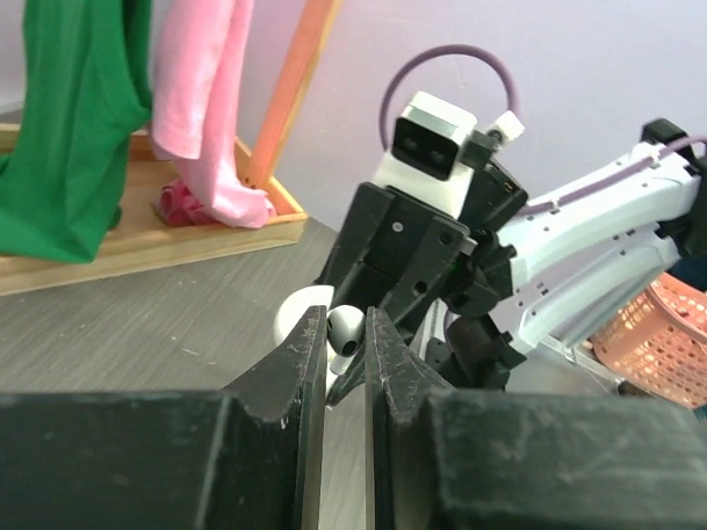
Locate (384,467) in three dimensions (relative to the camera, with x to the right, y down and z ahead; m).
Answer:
(0.004, 0.028, 0.064)

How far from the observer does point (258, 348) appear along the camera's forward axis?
1.795 ft

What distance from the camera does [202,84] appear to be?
0.355 metres

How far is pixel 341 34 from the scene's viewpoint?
0.687 m

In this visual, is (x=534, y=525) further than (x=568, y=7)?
No

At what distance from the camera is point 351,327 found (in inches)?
5.44

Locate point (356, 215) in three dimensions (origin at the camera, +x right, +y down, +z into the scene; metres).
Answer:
(0.002, -0.030, 0.272)

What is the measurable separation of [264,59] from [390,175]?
55.1 centimetres

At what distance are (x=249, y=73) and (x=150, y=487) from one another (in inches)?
32.07

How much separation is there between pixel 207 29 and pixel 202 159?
0.497ft

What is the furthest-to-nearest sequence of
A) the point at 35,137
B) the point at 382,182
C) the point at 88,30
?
the point at 35,137, the point at 88,30, the point at 382,182

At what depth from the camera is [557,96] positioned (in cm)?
66.6

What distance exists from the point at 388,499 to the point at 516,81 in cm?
71.4

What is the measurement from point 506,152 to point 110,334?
61.0cm

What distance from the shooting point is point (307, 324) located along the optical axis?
0.125m

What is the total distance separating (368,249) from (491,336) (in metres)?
0.296

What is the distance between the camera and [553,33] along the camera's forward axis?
62.7 cm

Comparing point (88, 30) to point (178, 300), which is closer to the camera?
point (88, 30)

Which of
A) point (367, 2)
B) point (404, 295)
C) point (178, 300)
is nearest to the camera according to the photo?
point (404, 295)

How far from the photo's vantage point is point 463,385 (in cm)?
54.9

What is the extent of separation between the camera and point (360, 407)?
55.0cm

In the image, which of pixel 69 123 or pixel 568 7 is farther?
pixel 568 7

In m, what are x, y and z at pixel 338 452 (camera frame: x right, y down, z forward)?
(-0.016, 0.204, 0.492)
